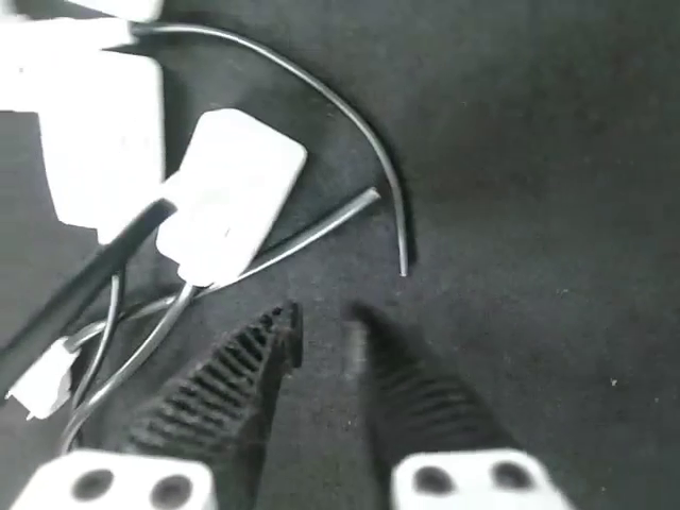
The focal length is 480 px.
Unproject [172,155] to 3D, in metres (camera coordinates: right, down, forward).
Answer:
(-0.055, -0.031, 0.165)

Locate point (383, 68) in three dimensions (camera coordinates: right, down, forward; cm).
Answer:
(1.5, -5.4, 14.5)

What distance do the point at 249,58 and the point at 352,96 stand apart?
0.111 feet

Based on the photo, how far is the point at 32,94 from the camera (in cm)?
14.4

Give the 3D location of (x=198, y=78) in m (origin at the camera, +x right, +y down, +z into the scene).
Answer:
(-0.043, -0.054, 0.154)

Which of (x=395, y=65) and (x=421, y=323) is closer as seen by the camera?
(x=395, y=65)

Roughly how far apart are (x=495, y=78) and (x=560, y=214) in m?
0.047

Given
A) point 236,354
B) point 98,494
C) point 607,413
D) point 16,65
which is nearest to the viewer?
point 98,494

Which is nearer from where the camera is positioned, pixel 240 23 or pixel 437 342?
pixel 240 23

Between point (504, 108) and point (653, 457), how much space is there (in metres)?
0.140

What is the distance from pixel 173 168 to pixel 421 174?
0.275 feet

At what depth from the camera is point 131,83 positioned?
0.142 meters

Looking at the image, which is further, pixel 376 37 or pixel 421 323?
pixel 421 323

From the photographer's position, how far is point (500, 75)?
14.0 centimetres

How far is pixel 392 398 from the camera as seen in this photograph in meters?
0.095

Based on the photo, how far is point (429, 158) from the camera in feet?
0.498

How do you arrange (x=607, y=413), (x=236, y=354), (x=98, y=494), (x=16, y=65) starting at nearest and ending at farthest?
1. (x=98, y=494)
2. (x=236, y=354)
3. (x=16, y=65)
4. (x=607, y=413)

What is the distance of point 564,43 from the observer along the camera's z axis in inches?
5.31

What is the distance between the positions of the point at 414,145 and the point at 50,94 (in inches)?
4.32

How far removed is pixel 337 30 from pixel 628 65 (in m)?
0.082

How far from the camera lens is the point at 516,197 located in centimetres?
15.2

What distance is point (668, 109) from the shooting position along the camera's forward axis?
0.137 metres

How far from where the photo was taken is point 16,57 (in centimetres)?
14.1
